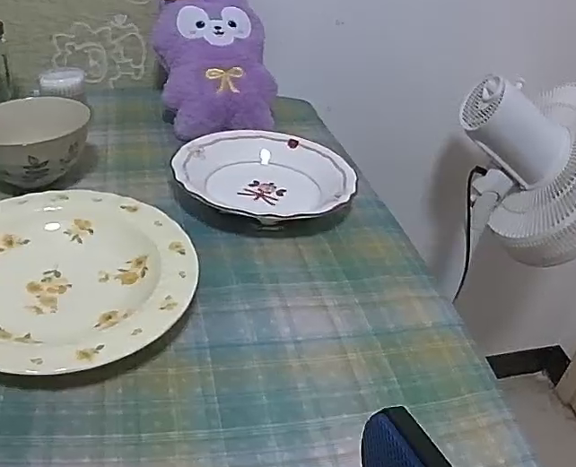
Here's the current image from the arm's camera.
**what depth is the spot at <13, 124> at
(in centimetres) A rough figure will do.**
51 centimetres.

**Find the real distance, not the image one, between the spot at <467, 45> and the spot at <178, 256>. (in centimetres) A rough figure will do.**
66 centimetres.

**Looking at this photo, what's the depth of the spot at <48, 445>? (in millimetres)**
276 millimetres.

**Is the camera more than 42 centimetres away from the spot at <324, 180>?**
Yes.

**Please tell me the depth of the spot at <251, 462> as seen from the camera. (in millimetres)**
294 millimetres.

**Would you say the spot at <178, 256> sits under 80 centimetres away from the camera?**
Yes.

